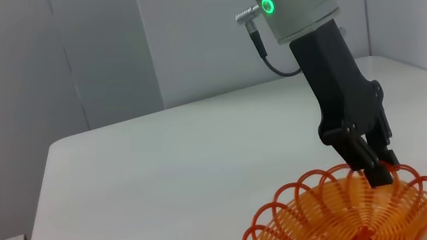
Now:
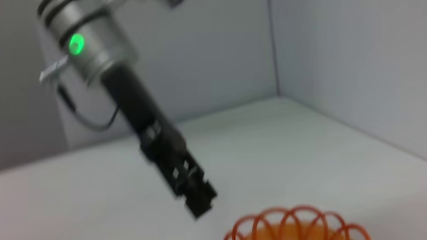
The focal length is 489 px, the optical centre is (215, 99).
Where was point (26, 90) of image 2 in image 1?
[120, 56]
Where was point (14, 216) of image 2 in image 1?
[123, 162]
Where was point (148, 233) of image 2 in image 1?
[253, 178]
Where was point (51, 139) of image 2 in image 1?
[142, 103]
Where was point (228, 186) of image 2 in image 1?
hidden
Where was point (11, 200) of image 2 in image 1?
[118, 150]
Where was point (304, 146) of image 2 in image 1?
[407, 101]
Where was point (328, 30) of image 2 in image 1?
out of view
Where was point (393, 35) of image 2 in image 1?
out of view
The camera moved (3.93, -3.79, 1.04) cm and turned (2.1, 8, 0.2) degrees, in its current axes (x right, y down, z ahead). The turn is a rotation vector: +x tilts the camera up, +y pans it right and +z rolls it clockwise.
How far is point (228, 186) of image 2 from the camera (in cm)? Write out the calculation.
Match in image 1: hidden, so can't triangulate
Depth ≈ 61.9 cm
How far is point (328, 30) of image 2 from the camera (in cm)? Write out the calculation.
Match in image 1: out of view, so can't triangulate
Depth ≈ 71.0 cm
